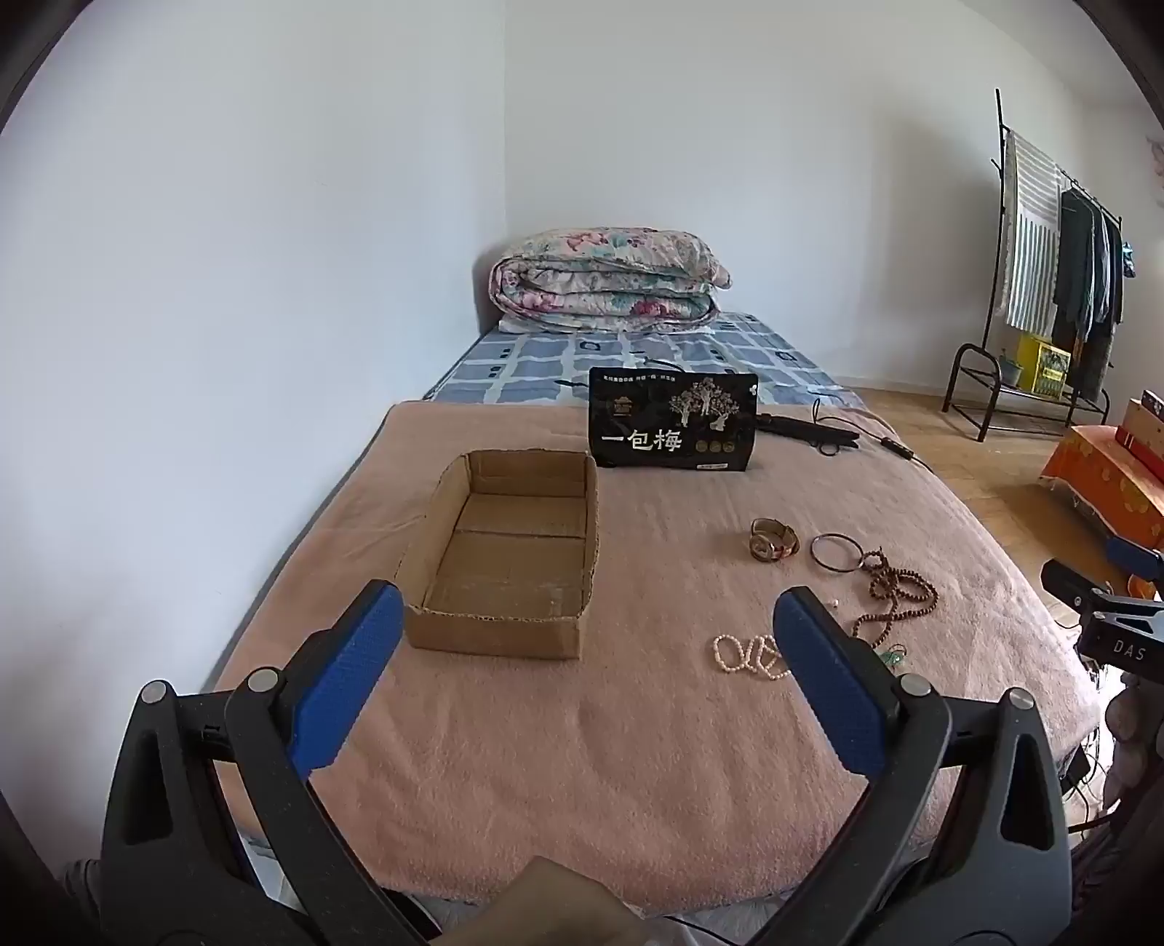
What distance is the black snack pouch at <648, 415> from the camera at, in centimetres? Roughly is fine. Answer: 61 centimetres
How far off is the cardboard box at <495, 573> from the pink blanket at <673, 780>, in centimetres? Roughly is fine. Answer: 27 centimetres
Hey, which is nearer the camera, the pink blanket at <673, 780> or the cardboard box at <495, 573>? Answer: The pink blanket
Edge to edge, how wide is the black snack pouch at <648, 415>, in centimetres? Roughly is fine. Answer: 14 centimetres
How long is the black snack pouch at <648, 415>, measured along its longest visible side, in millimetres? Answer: 236 millimetres
